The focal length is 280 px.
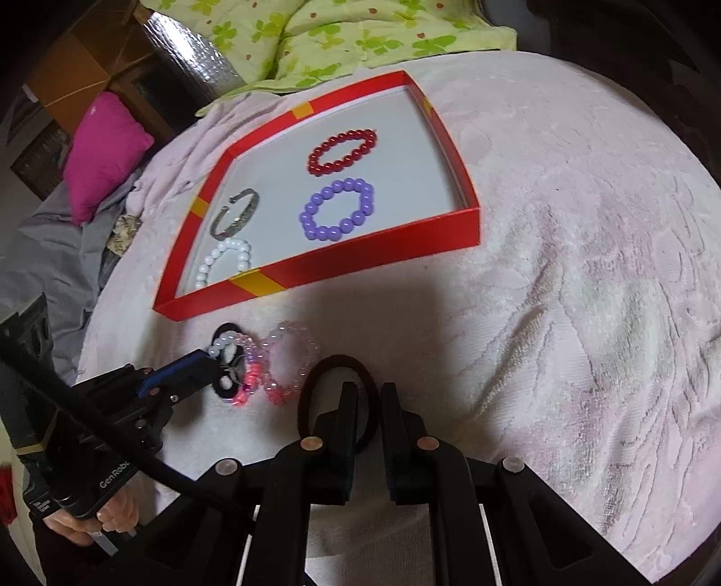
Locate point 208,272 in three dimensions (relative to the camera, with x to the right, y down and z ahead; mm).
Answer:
(-145, -42, 225)

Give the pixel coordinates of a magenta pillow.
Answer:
[106, 149]

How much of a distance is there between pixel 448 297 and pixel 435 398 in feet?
0.17

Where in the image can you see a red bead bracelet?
[341, 151]

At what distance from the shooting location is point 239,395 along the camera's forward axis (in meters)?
0.15

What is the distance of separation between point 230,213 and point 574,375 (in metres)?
0.31

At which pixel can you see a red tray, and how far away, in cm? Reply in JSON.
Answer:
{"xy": [374, 255], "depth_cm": 15.0}

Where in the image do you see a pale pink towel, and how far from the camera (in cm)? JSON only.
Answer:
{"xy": [563, 271], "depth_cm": 12.0}

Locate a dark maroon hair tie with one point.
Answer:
(336,397)

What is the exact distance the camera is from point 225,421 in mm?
157

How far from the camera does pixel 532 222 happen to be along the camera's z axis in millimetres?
139

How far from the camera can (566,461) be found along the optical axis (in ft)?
0.28

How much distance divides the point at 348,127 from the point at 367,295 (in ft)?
0.68

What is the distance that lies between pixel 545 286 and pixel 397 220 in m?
0.10

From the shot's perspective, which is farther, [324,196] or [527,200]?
[324,196]

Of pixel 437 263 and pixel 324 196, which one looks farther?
pixel 324 196

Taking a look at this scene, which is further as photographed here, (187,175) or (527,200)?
(187,175)

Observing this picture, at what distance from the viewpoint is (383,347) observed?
14.0 centimetres

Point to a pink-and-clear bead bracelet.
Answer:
(289, 361)

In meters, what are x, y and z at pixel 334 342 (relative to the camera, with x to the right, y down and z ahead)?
(-0.017, 0.013, 0.150)

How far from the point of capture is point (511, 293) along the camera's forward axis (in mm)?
127

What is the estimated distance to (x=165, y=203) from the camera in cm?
47.3

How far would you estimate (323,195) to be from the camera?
19.3 cm
